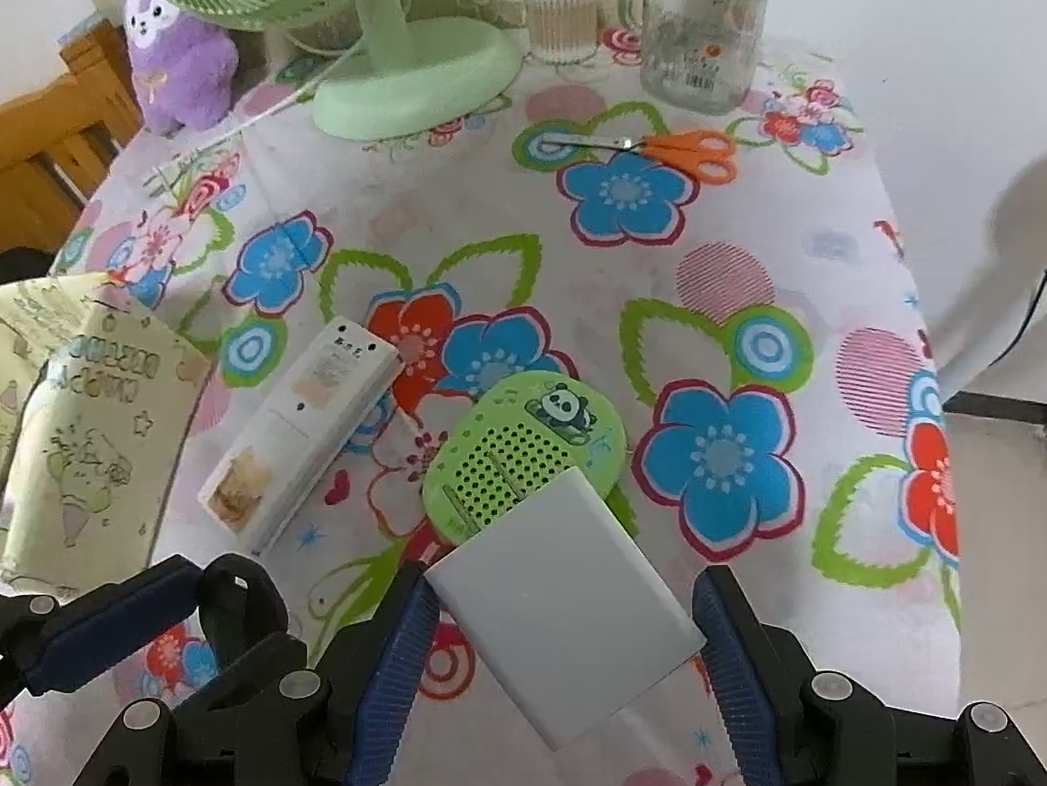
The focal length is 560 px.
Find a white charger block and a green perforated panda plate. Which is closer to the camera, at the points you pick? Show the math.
White charger block: pixel (553, 593), depth ≈ 10.6 cm
Green perforated panda plate: pixel (537, 425), depth ≈ 25.2 cm
Depths: 10.6 < 25.2
Closer: white charger block
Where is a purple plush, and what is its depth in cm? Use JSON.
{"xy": [184, 60], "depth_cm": 33.2}
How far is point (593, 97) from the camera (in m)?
0.359
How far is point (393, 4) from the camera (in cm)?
30.8
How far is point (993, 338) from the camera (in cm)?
51.6
